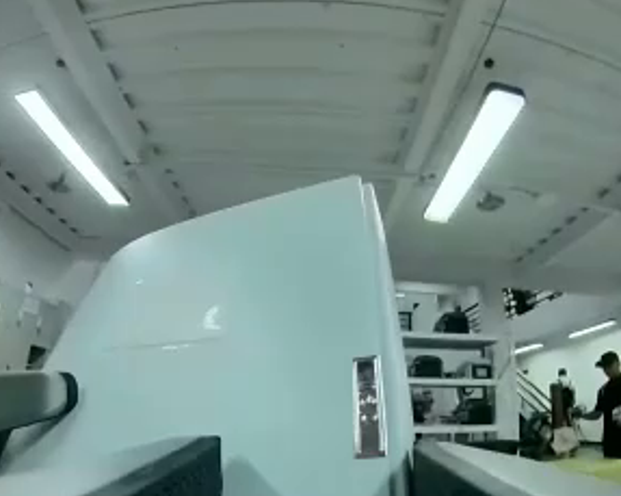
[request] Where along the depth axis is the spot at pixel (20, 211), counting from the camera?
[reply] 3.15 m.
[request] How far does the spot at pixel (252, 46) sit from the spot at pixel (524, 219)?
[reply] 2.97 m.
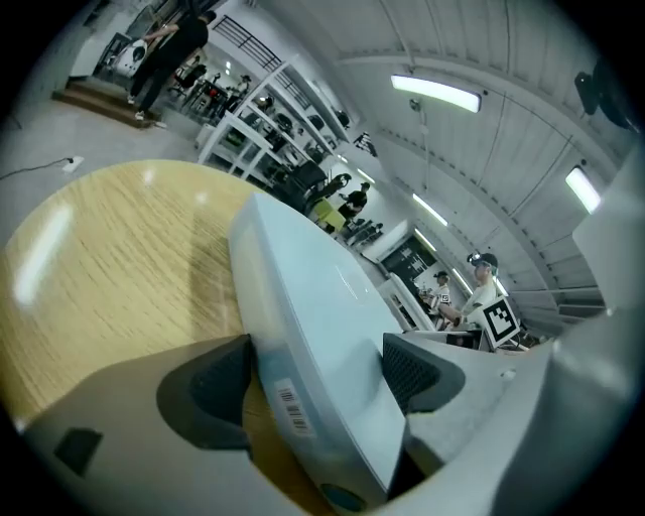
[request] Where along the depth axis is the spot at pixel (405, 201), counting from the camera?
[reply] 5.32 m.
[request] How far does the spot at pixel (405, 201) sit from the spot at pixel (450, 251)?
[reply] 2.64 m.
